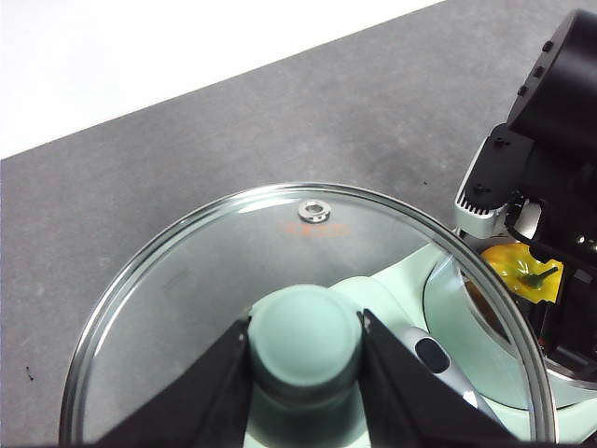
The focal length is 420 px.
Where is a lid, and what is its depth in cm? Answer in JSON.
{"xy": [274, 252], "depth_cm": 16.3}
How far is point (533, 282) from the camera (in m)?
0.311
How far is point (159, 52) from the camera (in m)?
0.518
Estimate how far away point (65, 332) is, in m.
0.404
